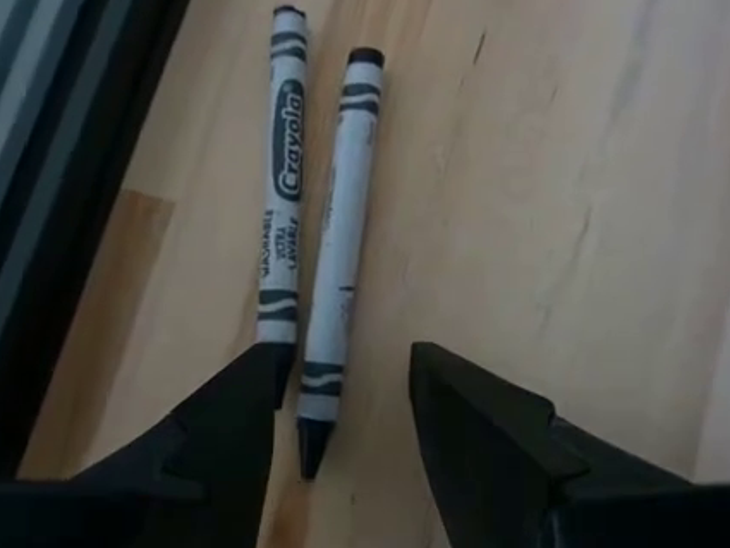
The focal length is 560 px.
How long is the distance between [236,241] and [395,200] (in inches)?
1.41

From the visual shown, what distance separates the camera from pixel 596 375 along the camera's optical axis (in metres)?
0.106

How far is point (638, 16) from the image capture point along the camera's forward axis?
0.118m

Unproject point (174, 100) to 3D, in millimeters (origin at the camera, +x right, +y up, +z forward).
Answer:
(-46, 42, 130)

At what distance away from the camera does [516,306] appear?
0.360ft

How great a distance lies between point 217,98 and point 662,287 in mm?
101

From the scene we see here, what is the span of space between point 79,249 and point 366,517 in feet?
0.280

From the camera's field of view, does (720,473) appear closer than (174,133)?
Yes

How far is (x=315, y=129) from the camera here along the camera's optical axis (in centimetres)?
12.3

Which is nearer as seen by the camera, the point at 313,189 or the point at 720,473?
the point at 720,473

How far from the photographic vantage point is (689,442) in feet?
0.333

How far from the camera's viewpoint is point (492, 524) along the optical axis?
7.6cm

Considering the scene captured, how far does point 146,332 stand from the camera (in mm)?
119

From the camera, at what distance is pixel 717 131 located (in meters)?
0.112

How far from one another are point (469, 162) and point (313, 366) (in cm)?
5.2

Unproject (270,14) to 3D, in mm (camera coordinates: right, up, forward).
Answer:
(-23, 62, 131)

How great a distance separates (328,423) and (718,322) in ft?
0.236

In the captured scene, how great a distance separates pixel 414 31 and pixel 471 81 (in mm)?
18

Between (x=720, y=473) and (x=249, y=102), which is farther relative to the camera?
(x=249, y=102)

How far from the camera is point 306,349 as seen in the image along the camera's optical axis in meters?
0.108

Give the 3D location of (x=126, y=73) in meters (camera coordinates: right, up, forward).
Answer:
(-0.056, 0.047, 0.125)
